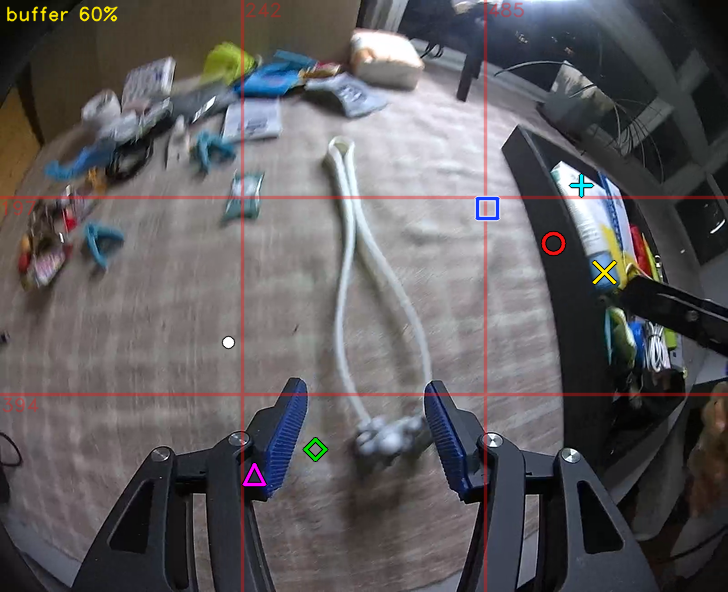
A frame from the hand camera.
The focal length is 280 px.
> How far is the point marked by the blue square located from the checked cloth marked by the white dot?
25.6 cm
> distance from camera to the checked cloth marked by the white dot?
16.4 cm
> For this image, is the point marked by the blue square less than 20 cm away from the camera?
no
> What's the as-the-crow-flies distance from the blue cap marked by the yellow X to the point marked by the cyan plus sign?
14.2 cm
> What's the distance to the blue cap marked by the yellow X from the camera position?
18.5 cm
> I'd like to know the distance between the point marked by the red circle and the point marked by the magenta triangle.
29.4 cm
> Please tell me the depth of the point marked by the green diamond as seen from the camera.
15.3 cm
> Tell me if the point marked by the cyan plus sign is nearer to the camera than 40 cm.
yes
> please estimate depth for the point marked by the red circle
22.8 cm
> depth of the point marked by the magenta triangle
6.5 cm
